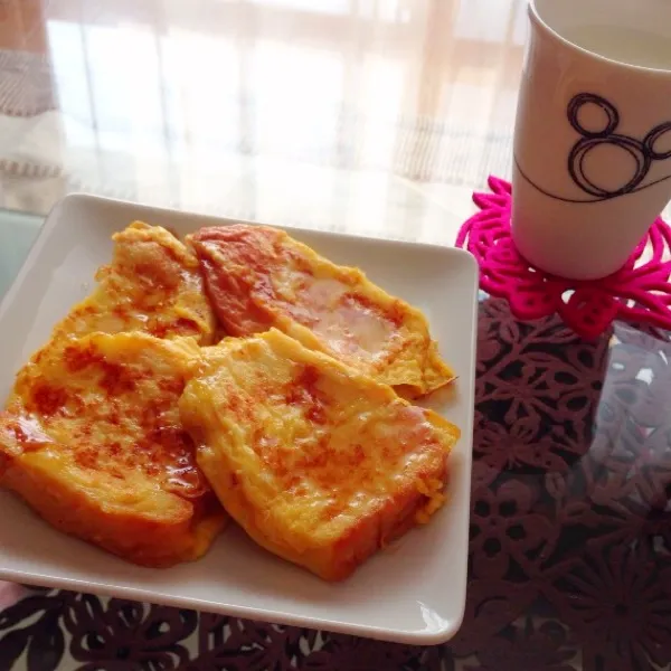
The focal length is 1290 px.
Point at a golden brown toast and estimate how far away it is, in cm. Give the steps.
Pixel: (312, 452)
Opposite edges: (191, 378), (426, 519)
Apparent size = sqrt((426 - 191)**2 + (519 - 378)**2) = 274 px
True size ~ 11.0 cm
Depth = focal length * true size / apparent size = 1290 * 11.0 / 274 = 51.8 cm
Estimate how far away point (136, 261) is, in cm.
59.0
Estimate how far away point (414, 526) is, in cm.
52.2
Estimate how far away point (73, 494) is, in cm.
49.2
